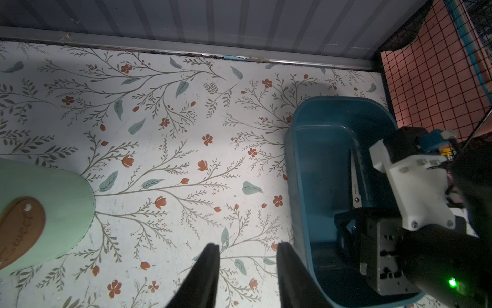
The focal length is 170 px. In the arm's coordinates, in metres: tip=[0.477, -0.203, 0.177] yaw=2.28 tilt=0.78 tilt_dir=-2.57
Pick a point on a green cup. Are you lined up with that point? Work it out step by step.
Green cup: pixel (53, 200)
Spot straight below the gripper: (230, 227)
Offset right in the picture ≈ -0.185 m
Offset up in the picture ≈ 0.031 m
Picture right, in the arm's axes = (cos(yaw), sin(yaw)) = (cos(2.28), sin(2.28)) = (-0.651, 0.759)
Picture up, in the arm's axes = (-sin(yaw), cos(yaw)) = (-0.759, -0.651)
Move = offset right × picture right + offset up × picture up = -0.185 × (-0.651, 0.759) + 0.031 × (-0.759, -0.651) = (0.097, -0.161) m
New position = tip + move = (0.477, -0.203) + (0.097, -0.161) = (0.574, -0.364) m
Length of the move = √(0.097² + (-0.161)²) = 0.188 m
Lined up (within 0.02 m)? 0.188 ≥ 0.02, so no
